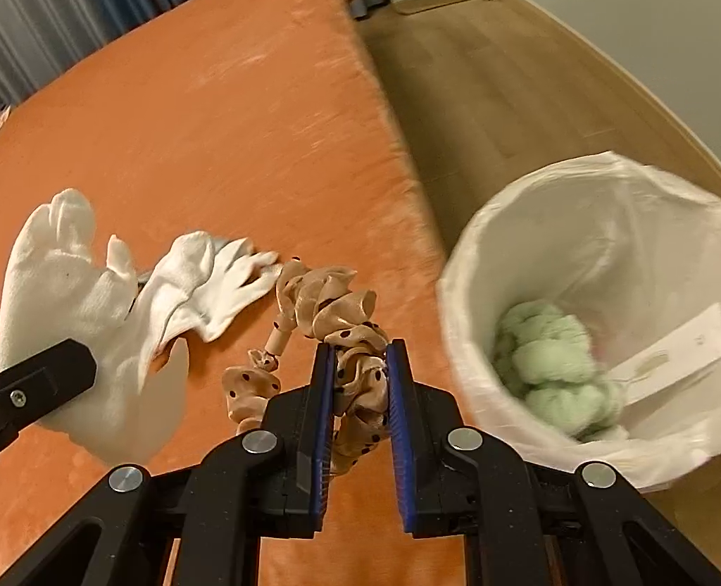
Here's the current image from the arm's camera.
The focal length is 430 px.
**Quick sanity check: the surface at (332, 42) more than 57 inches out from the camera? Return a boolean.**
False

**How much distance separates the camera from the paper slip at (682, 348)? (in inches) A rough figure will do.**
Approximately 12 inches

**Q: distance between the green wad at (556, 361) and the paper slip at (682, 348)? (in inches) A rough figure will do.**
Approximately 5 inches

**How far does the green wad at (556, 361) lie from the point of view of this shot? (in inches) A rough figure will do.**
Approximately 14 inches

